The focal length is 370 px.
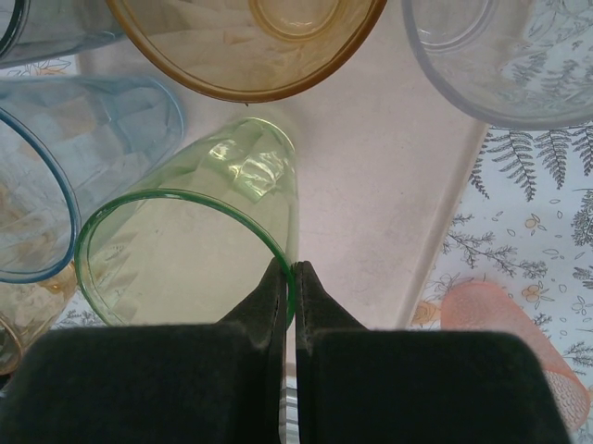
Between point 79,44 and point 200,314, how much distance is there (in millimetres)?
122

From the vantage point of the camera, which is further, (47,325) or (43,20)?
(47,325)

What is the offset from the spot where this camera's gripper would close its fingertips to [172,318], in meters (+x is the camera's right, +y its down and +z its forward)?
(-0.053, 0.024, 0.009)

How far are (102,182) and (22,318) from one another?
0.615 feet

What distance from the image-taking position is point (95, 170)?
0.500 feet

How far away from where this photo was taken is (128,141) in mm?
187

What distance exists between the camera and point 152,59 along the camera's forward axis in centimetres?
10.7

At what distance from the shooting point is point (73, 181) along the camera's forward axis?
0.448 feet

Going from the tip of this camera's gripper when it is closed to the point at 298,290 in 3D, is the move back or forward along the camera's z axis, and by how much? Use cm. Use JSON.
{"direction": "back", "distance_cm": 4.3}

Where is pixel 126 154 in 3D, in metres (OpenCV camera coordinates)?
(-0.087, -0.034, 0.183)

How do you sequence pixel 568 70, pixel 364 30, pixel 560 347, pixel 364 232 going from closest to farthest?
pixel 364 30 → pixel 568 70 → pixel 364 232 → pixel 560 347

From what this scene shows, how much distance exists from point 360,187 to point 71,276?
0.883 ft

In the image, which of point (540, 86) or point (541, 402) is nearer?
point (541, 402)

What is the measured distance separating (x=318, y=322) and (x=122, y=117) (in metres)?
0.156

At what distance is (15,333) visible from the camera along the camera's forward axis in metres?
0.262

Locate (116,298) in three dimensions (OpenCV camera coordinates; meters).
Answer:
(-0.076, 0.033, 0.152)

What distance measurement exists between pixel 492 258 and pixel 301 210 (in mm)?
155

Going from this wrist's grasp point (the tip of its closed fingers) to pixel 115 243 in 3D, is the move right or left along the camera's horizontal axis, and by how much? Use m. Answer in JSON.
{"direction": "left", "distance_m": 0.075}

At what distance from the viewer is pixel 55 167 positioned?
130 mm

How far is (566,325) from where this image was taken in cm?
30.7

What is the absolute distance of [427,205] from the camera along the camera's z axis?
267 mm

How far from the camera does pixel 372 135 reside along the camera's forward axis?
248 millimetres

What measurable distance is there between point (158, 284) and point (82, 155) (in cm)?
6.3

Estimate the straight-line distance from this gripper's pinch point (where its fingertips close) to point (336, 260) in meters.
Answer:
0.155

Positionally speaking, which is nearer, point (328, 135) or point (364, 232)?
point (328, 135)

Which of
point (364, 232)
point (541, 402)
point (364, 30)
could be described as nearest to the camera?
point (541, 402)

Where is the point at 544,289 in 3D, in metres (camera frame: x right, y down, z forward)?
(0.200, 0.057, 0.294)
